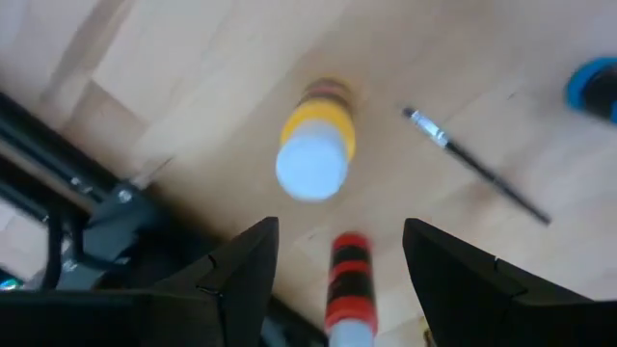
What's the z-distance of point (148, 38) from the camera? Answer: 19.6 centimetres
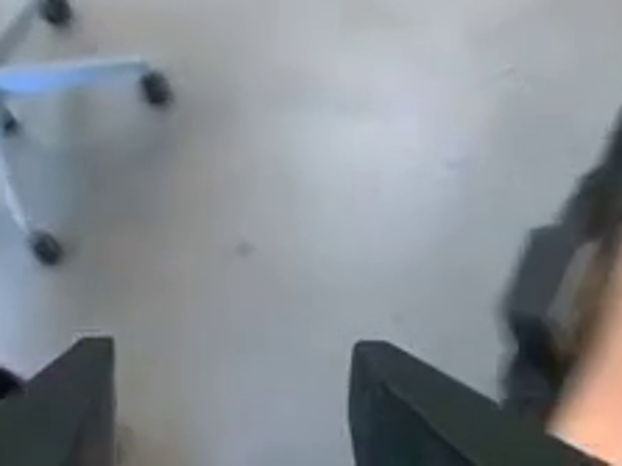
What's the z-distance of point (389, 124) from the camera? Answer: 162.5 centimetres
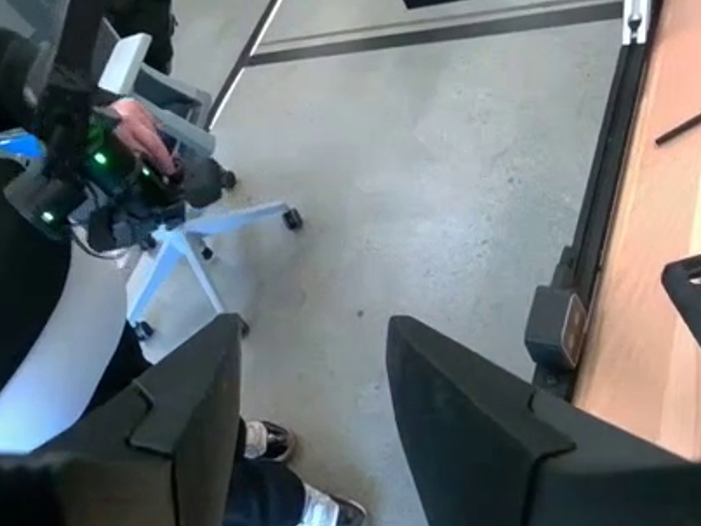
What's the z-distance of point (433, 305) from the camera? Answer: 150.3 centimetres
